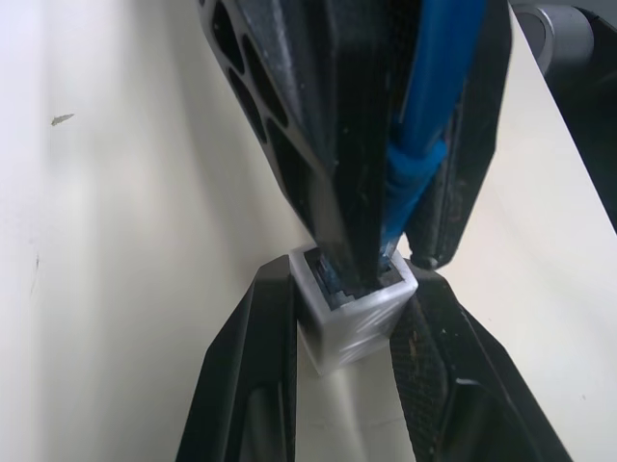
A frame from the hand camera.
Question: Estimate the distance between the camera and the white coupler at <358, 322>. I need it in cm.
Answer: Approx. 7.5 cm.

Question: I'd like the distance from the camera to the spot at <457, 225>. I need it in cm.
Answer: Approx. 6.0 cm.

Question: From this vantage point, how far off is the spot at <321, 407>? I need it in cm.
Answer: Approx. 9.2 cm.

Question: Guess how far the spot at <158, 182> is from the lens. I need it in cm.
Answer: Approx. 12.0 cm.

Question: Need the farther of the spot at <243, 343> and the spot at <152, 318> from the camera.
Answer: The spot at <152, 318>.

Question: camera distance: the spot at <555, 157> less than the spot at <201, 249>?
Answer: Nope.

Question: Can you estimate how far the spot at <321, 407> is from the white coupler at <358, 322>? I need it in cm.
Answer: Approx. 3.0 cm.

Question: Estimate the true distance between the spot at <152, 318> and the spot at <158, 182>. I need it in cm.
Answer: Approx. 4.3 cm.

